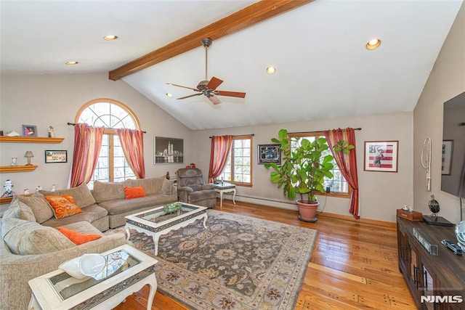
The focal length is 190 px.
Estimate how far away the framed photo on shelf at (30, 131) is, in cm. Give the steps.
Endpoints: (22, 130), (37, 130)
Real size ~ 28.0 cm
Apparent size = 37 - 22 = 15 px
Distance = focal length * real size / apparent size = 190 * 28.0 / 15 = 354.7 cm
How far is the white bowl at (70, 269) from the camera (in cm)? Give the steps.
Endpoints: (58, 268), (80, 263)
Real size ~ 17.4 cm
Apparent size = sqrt((80 - 58)**2 + (268 - 263)**2) = 23 px
Distance = focal length * real size / apparent size = 190 * 17.4 / 23 = 143.7 cm
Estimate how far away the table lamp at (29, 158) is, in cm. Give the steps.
Endpoints: (28, 150), (28, 165)
Real size ~ 27.5 cm
Apparent size = 165 - 150 = 15 px
Distance = focal length * real size / apparent size = 190 * 27.5 / 15 = 348.3 cm
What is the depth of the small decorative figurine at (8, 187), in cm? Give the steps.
Endpoints: (10, 179), (6, 197)
Real size ~ 33.5 cm
Apparent size = sqrt((10 - 6)**2 + (197 - 179)**2) = 18 px
Distance = focal length * real size / apparent size = 190 * 33.5 / 18 = 353.6 cm
